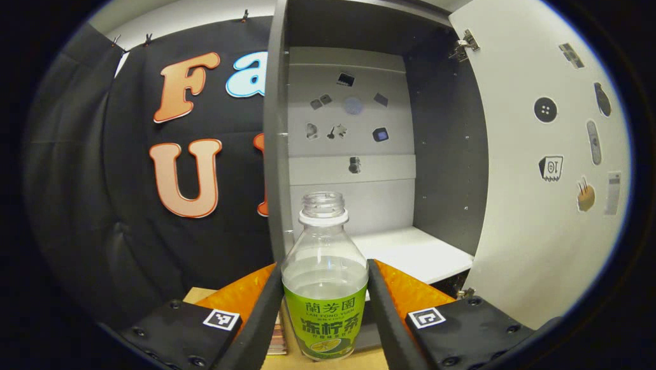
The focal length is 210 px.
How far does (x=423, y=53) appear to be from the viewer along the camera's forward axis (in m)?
0.40

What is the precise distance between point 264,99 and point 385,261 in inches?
14.82

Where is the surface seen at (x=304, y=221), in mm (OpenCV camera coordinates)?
(-14, 25, 119)

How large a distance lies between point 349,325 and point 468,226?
1.112 feet

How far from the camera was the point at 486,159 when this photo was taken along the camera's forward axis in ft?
0.92

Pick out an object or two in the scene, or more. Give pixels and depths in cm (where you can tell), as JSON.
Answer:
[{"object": "white shelf", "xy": [407, 251], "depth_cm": 40.1}, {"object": "bottle", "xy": [325, 284], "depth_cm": 10.9}, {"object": "cabinet door", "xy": [542, 162]}]

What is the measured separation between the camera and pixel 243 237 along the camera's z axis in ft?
2.17

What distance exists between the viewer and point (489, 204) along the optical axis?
273 millimetres

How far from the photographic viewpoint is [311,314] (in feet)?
0.36

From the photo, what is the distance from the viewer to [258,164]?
2.099 ft

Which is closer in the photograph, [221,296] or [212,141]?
[221,296]

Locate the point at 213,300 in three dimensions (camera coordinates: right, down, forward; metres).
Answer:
(-0.061, 0.072, 0.081)

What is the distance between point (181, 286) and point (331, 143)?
1.00m

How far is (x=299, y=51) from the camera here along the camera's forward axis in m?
0.45

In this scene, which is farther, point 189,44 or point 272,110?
point 189,44

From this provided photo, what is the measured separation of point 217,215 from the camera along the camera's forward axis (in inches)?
25.12

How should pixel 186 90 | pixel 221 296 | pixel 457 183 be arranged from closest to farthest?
pixel 221 296, pixel 457 183, pixel 186 90

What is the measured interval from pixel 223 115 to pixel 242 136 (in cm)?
11.9
